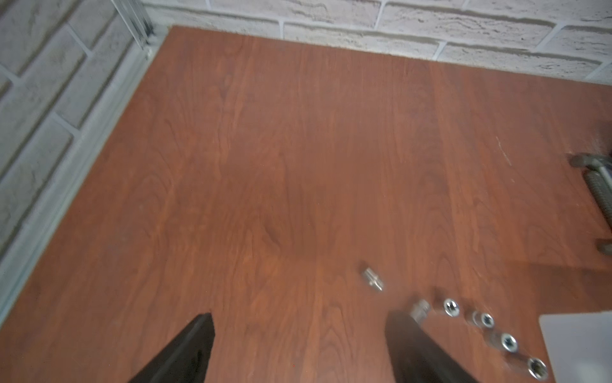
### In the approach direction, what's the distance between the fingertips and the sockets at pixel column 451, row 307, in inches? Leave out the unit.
3.9

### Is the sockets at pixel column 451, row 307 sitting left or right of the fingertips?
right

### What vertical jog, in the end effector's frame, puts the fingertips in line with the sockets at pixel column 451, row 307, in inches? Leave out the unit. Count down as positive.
4.9

